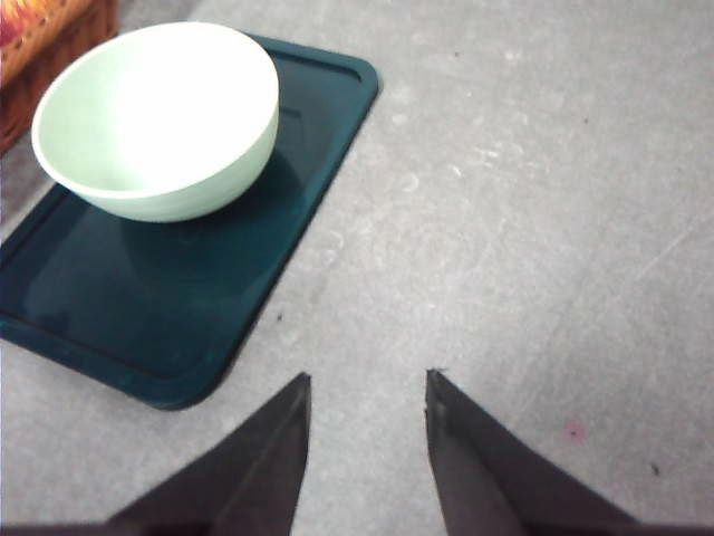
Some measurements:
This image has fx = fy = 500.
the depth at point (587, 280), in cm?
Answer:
27.8 cm
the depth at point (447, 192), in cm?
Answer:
31.2 cm
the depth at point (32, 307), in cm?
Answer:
27.9 cm
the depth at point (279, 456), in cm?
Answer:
9.0 cm
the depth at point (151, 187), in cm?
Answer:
31.4 cm
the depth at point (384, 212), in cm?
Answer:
30.7 cm
